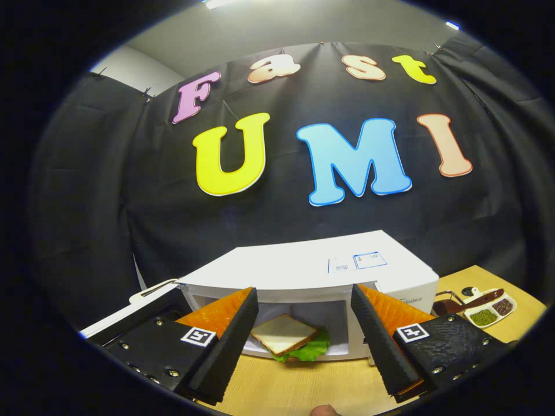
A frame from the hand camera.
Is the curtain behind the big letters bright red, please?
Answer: No, it's black.
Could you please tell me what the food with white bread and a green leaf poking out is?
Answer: A sandwich.
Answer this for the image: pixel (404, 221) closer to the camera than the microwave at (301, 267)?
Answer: no
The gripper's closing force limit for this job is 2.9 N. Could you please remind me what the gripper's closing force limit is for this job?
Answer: 2.9 N.
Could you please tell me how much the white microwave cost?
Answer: The photo can't show its price.
